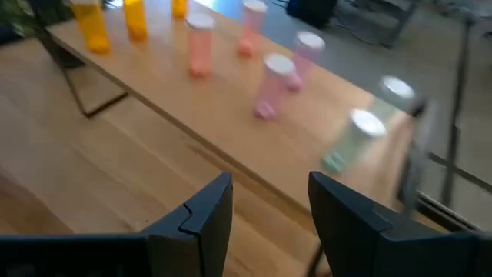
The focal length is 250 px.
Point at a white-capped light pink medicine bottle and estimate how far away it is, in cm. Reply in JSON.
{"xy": [279, 65], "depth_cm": 21.5}
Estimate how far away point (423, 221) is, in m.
0.395
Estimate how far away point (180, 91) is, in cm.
26.0
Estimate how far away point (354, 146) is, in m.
0.201
